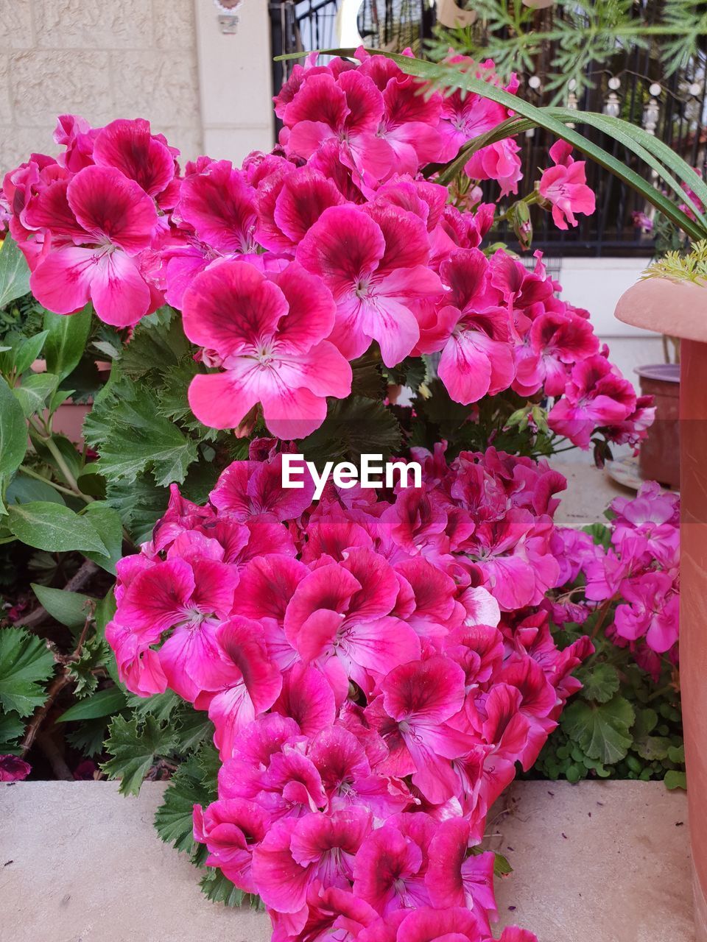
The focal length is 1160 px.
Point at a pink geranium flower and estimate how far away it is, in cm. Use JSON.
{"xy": [264, 347], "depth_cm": 41.3}
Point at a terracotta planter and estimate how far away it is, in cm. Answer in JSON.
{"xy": [663, 426], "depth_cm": 130.5}
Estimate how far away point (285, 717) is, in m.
0.455
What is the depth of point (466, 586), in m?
0.503
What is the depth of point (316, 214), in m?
0.429
